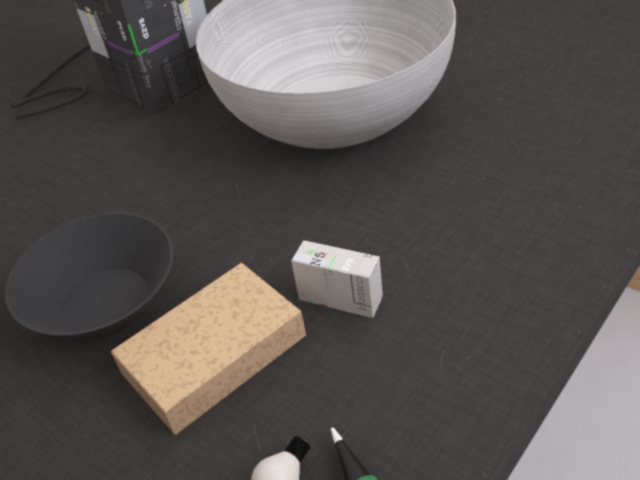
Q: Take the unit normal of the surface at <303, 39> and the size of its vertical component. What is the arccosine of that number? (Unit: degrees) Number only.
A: 53
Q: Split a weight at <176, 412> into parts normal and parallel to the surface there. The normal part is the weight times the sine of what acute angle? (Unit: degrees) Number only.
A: 0
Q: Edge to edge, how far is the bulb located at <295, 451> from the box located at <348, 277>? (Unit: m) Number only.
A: 0.106
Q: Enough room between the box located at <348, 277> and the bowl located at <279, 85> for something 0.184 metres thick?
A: no
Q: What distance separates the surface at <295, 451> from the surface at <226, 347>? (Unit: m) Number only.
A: 0.083
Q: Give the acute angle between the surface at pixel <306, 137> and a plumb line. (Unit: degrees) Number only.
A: 31
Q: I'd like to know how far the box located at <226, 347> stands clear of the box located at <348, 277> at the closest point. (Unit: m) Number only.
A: 0.017
